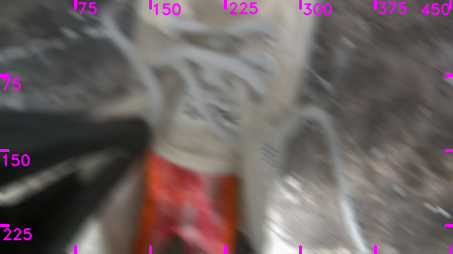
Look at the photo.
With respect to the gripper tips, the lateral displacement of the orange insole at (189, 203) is 0.9cm to the left.
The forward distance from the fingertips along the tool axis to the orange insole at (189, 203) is 2.2cm.
